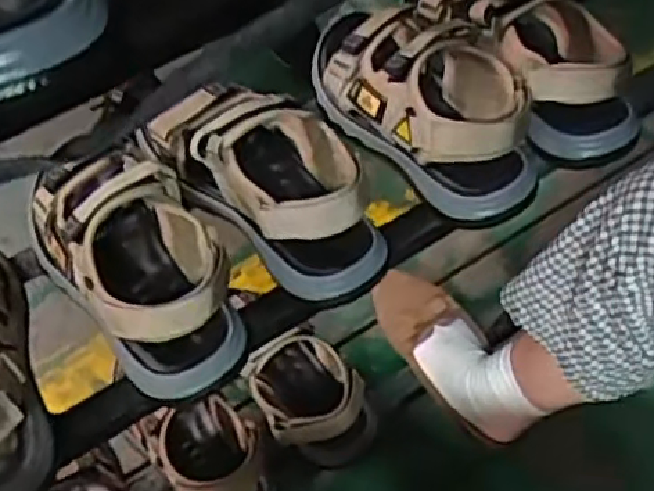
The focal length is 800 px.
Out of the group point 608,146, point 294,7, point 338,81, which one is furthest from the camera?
point 338,81

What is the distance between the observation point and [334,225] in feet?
1.945

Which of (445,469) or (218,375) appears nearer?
(218,375)

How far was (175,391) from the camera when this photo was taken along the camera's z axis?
0.581 m

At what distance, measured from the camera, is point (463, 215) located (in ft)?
2.153

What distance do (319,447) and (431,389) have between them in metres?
0.148

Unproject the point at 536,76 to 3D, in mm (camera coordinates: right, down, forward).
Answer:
(173, -139, 658)

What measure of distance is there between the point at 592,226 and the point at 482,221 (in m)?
0.107

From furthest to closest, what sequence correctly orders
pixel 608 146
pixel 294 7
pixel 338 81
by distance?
1. pixel 338 81
2. pixel 608 146
3. pixel 294 7

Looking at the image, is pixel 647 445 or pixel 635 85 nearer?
pixel 635 85

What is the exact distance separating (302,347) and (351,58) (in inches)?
13.07

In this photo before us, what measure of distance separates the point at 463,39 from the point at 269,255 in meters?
0.253

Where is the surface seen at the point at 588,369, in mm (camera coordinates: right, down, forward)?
(205, 97, 625)

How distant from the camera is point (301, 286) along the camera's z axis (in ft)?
2.045

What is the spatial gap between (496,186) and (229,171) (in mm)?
221

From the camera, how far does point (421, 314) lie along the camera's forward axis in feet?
2.917

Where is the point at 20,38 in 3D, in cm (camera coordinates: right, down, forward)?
(-12.5, -8.4, 33.1)

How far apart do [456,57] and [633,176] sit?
9.45 inches

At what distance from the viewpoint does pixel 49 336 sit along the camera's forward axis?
1157 millimetres

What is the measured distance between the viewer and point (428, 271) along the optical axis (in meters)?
1.171

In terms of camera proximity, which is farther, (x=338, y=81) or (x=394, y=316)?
(x=394, y=316)

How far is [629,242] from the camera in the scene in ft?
1.682

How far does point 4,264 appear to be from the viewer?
67.7 cm
